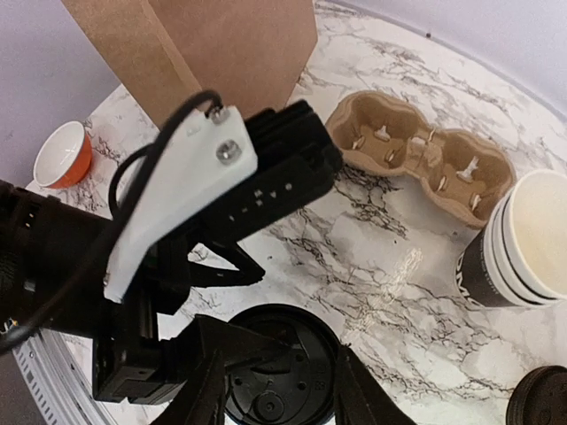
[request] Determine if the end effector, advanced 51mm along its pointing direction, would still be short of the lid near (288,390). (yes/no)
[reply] No.
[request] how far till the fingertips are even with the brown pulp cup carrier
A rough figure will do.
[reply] Counting only the direction the gripper points, the brown pulp cup carrier is ahead of the jaw tips by 282mm.
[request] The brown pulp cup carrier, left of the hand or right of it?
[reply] With the gripper as reference, the brown pulp cup carrier sits to the right.
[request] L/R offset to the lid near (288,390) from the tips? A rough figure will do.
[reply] The lateral shift required before the jaws line up with the lid near (288,390) is 6mm right.
